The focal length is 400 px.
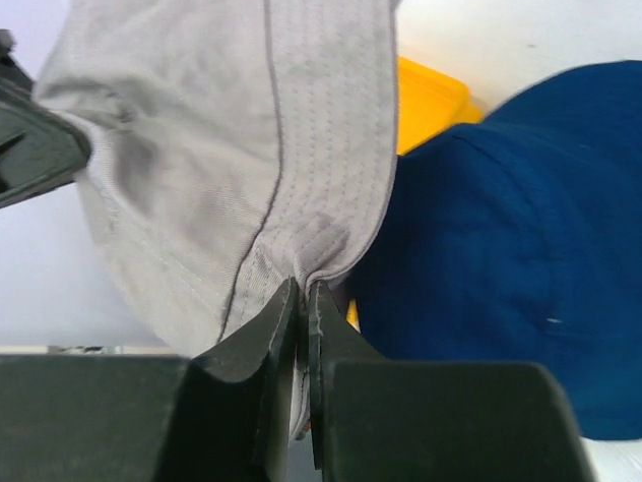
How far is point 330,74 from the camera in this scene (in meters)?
0.168

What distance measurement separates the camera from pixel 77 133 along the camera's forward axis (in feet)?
0.592

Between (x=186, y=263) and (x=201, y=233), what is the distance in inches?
0.62

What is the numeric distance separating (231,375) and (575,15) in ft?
1.626

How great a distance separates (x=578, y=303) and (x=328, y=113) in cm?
13.2

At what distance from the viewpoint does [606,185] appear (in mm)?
172

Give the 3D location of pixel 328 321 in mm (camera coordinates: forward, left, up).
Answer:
(101, -2, -20)

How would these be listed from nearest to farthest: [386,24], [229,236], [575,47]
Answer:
[386,24], [229,236], [575,47]

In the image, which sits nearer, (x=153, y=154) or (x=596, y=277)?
(x=596, y=277)

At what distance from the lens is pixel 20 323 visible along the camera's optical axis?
2.303 ft

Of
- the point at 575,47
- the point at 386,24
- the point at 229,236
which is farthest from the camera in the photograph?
the point at 575,47

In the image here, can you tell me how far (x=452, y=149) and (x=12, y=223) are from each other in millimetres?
640

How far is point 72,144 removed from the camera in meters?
0.179

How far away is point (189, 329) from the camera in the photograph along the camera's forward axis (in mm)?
191

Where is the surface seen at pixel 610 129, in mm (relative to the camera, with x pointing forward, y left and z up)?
(209, -154, 59)

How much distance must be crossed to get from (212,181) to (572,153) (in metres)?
0.169

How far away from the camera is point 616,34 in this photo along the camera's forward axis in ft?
1.195

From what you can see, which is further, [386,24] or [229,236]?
[229,236]

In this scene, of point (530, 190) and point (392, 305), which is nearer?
point (530, 190)

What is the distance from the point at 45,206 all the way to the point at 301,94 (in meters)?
0.563

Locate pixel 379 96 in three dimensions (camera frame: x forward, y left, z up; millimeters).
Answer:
(161, -24, 59)

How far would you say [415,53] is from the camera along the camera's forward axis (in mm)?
571

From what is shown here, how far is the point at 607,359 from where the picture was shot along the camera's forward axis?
173 mm
